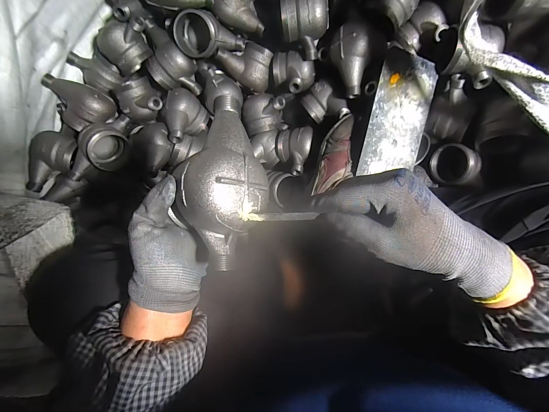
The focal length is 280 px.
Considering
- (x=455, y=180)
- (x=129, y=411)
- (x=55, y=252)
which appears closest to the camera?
(x=129, y=411)

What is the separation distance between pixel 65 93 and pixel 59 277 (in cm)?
41.1

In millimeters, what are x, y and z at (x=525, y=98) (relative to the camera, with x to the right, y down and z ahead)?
(321, -138, 354)

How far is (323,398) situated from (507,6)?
1.822 ft

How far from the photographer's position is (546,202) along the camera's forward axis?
0.298 meters

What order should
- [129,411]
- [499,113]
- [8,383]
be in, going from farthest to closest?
[499,113] > [8,383] > [129,411]

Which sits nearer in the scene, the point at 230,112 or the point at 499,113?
the point at 230,112

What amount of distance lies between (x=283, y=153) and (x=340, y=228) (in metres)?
0.390

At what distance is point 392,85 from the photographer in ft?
1.527

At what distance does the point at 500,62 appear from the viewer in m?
0.331

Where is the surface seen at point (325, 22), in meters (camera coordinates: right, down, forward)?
(0.089, -0.324, 0.487)

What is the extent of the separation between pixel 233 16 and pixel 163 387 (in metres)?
0.590

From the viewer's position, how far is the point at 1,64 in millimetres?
354

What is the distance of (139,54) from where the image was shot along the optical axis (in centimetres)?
52.9

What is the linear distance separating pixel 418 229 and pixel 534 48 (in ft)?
1.604

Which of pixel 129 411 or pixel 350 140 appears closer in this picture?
pixel 129 411

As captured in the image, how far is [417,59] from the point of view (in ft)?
1.550

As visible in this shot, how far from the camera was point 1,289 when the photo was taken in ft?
1.035

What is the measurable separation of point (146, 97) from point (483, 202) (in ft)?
1.950

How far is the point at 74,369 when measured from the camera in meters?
0.251

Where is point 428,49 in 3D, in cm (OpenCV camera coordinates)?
(27.4, -28.0, 49.2)

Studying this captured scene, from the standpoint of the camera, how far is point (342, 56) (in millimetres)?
477

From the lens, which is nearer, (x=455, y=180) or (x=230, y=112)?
(x=230, y=112)
